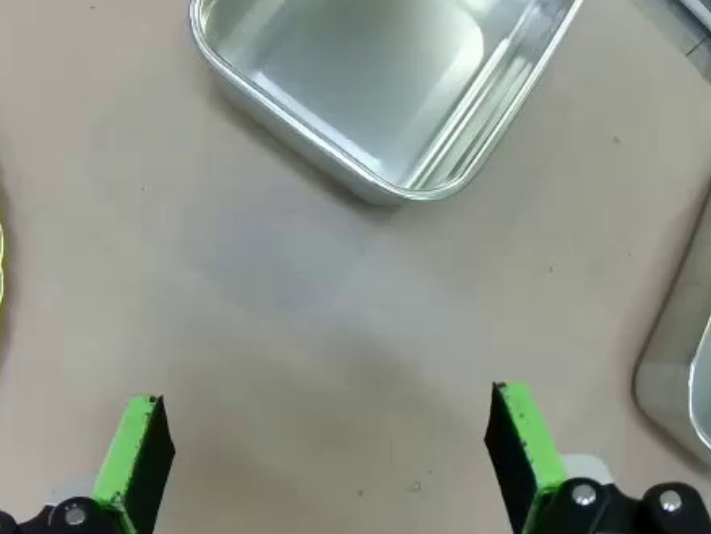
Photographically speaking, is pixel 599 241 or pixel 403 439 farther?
pixel 599 241

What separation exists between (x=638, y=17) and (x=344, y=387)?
11.02 inches

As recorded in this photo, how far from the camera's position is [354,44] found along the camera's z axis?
0.883ft

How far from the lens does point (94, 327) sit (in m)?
0.232

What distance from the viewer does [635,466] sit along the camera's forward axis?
284 millimetres

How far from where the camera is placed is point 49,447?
223 mm

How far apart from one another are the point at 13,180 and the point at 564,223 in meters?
0.264

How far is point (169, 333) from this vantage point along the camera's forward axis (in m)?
0.239

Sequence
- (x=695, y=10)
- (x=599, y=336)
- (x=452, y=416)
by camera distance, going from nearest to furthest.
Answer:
(x=452, y=416) → (x=599, y=336) → (x=695, y=10)

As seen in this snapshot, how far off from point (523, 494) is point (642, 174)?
0.247 metres

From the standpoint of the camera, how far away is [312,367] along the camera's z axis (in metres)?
0.251

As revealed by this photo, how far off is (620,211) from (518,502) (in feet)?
0.736

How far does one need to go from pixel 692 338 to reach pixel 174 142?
0.256 metres

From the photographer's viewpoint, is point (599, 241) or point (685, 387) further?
point (599, 241)

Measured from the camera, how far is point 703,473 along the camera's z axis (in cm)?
29.4

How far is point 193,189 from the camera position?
0.808ft

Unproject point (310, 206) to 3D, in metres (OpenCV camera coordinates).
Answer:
(-0.020, -0.026, 0.257)

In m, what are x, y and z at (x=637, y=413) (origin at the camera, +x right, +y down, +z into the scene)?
(0.153, 0.079, 0.286)

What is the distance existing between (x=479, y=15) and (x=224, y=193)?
16.2cm

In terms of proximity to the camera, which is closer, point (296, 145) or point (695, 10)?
point (296, 145)

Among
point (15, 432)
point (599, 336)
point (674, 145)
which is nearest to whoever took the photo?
point (15, 432)

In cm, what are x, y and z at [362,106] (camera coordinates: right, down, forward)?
(0.4, -7.5, 26.7)

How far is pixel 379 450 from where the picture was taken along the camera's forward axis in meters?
0.255
